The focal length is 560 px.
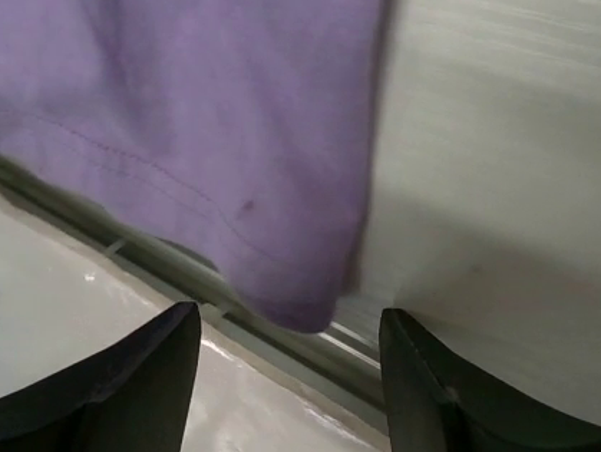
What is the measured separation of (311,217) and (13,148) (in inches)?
4.88

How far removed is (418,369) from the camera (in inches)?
3.86

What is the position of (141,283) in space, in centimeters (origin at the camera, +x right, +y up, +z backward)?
(-6.3, -2.3, -22.3)

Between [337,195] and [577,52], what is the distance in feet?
0.203

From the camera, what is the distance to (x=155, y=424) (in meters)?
0.108

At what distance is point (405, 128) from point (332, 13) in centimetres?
2.7

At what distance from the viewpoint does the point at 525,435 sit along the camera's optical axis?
0.205 ft

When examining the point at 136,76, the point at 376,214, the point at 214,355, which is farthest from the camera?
the point at 214,355

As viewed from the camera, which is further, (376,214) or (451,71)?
(376,214)

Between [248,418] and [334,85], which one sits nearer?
[334,85]

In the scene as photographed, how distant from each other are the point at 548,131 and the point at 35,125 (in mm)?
163

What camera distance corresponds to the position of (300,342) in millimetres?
183

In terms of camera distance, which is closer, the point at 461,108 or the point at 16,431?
the point at 16,431

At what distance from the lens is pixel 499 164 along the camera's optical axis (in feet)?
0.357

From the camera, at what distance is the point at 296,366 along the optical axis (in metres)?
0.190

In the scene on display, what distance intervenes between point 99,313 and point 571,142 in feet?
0.716

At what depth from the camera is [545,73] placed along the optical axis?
3.76 inches

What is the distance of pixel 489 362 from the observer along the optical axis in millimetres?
137

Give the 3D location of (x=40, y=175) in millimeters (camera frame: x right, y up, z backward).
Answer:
(-94, 18, -205)

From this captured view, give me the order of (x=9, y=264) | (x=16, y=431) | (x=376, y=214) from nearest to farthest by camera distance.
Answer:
(x=16, y=431), (x=376, y=214), (x=9, y=264)

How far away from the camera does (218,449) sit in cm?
26.0

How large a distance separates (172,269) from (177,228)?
0.037m

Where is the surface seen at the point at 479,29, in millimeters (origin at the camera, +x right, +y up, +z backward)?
(31, 34, -98)
